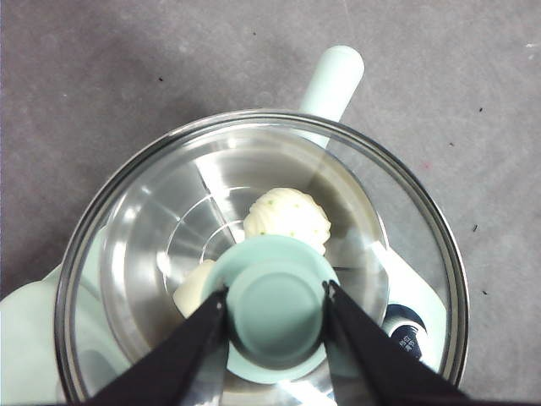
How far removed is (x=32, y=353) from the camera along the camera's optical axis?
0.773 feet

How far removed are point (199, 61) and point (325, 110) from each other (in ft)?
0.594

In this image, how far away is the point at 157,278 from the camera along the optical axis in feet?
0.582

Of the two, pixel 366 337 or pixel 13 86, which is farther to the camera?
pixel 13 86

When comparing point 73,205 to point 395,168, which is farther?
point 73,205

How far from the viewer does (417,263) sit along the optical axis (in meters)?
0.366

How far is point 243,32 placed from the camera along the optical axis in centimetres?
38.6

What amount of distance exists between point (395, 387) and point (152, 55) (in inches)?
14.78

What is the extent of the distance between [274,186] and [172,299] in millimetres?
73

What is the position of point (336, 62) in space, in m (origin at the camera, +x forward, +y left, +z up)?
(0.260, -0.040, 0.095)

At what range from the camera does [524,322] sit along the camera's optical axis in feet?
1.217

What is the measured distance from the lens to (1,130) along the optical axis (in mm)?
341

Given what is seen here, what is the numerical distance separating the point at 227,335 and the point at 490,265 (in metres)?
0.347

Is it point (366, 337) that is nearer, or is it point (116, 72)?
point (366, 337)

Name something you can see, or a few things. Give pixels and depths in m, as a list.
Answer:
- ridged bun [287, 216]: 0.190 m

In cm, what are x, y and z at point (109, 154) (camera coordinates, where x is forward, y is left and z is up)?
(34.9, 15.1, 4.4)

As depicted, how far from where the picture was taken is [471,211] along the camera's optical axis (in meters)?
0.383

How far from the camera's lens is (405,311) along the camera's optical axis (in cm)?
29.1
